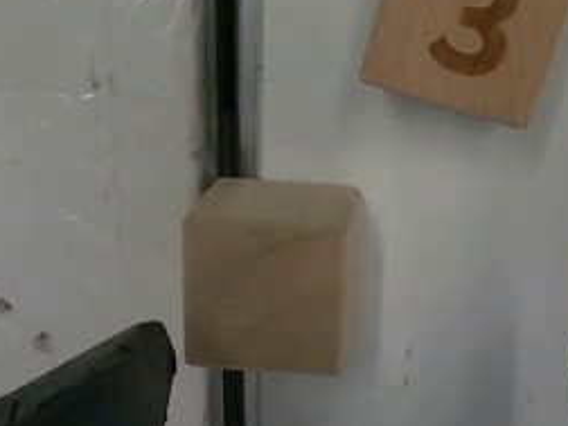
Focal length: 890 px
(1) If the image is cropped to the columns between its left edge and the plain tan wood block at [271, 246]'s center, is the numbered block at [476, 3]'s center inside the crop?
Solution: no
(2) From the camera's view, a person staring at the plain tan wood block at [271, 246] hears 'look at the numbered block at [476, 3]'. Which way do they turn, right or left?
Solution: right
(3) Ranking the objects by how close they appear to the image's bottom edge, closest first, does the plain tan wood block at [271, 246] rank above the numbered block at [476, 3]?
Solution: yes
